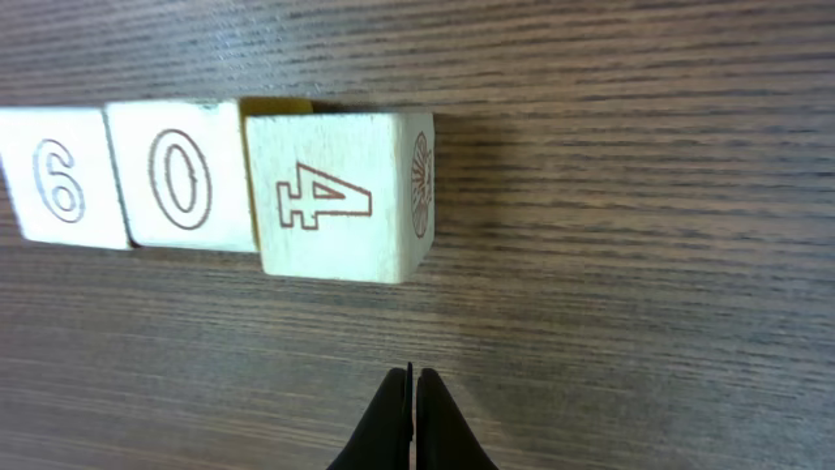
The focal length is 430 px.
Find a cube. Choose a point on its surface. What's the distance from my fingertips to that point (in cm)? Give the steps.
Where the fingertips would meet: at (412, 389), depth ≈ 9.5 cm
Cube: at (341, 165), depth ≈ 7.3 cm
Forward = object depth - fingertip depth = 7.3 - 9.5 = -2.2 cm
Right of the fingertips ≈ -1.2 cm
Down from the fingertips ≈ -4.7 cm
Straight-line distance = √(forward² + right² + down²) = √((-2.2)² + (-1.2)² + (-4.7)²) = 5.3 cm
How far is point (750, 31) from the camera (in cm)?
7.9
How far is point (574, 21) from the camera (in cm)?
8.5
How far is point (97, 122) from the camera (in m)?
0.08
